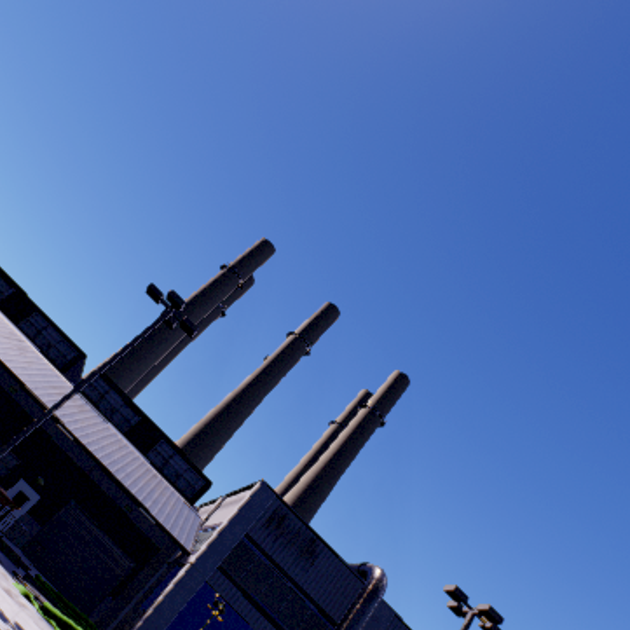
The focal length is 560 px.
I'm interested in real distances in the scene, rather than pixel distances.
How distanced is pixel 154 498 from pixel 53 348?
1389cm

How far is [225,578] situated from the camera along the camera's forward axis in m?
24.9

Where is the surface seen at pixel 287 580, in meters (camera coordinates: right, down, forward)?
(-1.43, 12.45, 25.88)

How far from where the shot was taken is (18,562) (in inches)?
1004

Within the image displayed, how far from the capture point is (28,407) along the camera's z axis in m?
30.9

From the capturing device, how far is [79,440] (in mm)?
25705

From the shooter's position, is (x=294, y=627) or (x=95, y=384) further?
(x=95, y=384)

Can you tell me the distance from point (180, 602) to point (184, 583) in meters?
0.76

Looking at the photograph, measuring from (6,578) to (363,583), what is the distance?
16.0 meters

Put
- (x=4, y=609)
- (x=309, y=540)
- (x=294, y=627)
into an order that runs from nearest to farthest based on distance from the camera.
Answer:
(x=4, y=609)
(x=294, y=627)
(x=309, y=540)

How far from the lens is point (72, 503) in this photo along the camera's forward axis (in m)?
30.2

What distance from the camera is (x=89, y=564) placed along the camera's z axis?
1158 inches

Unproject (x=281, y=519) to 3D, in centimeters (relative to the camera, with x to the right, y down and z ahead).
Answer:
(-174, 995, 2687)

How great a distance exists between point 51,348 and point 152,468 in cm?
1097

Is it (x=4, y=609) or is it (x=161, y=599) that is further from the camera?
(x=161, y=599)

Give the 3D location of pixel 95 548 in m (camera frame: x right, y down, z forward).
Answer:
(-12.26, 12.96, 29.79)

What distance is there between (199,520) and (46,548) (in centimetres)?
829

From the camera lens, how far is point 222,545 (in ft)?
82.6

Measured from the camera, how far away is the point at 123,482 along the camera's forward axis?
26027 millimetres

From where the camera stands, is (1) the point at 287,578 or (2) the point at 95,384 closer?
(1) the point at 287,578

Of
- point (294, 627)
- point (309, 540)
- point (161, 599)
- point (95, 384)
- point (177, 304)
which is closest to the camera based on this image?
point (177, 304)

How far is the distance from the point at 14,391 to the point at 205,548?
15.0 metres

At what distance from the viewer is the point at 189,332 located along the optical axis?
20.4 m
